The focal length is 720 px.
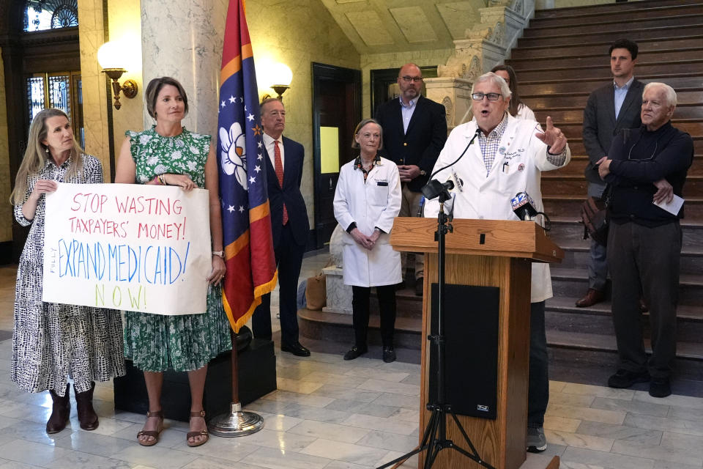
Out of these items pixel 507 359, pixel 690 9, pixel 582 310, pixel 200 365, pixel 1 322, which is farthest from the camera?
pixel 690 9

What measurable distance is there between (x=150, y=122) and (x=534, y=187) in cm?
217

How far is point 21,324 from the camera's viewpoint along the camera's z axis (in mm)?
3746

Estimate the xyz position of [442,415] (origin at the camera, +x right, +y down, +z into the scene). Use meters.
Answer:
(0.34, 0.68, 2.71)

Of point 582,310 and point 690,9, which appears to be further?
point 690,9

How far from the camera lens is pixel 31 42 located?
972 cm

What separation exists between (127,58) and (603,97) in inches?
182

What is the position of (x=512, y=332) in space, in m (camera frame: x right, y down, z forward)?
(0.64, 0.39, 2.87)

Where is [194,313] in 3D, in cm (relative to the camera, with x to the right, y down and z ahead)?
(-75, 37, 344)

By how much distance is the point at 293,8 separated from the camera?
9578mm

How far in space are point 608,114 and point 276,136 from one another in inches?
92.1

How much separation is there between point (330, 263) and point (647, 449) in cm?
303

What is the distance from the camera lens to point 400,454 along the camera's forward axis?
3.46 metres

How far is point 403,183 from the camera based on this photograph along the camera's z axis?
5.46 m

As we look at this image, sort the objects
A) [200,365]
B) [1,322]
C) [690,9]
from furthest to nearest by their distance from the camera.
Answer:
[690,9] → [1,322] → [200,365]

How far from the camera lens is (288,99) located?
962 cm

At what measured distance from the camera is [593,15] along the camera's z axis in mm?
9281

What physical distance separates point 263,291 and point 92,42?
514cm

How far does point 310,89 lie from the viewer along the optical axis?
33.1 ft

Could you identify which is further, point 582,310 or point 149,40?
point 582,310

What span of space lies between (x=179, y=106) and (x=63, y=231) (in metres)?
0.85

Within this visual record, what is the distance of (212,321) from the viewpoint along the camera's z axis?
11.9ft
